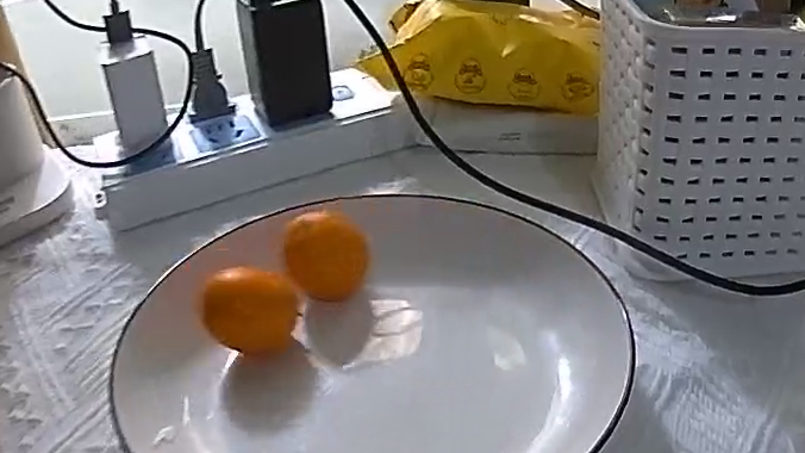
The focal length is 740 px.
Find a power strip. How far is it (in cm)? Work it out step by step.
Pixel: (225, 156)
Opposite edges: (100, 187), (398, 100)
Size in the image = √((398 - 100)² + (187 - 100)²) = 310 px
Real size ≈ 16.5 cm
Distance from the camera = focal length · real size / size in the image = 740 · 16.5 / 310 = 39.4 cm
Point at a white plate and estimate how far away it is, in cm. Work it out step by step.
Pixel: (484, 345)
Opposite edges: (113, 410), (631, 338)
Size in the image = √((631 - 113)² + (410 - 338)²) = 523 px
Real size ≈ 17.2 cm
Distance from the camera = focal length · real size / size in the image = 740 · 17.2 / 523 = 24.3 cm
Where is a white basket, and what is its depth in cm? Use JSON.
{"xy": [722, 124], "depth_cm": 24.9}
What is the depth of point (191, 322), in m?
0.274
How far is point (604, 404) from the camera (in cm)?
21.4
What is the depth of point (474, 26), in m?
0.365
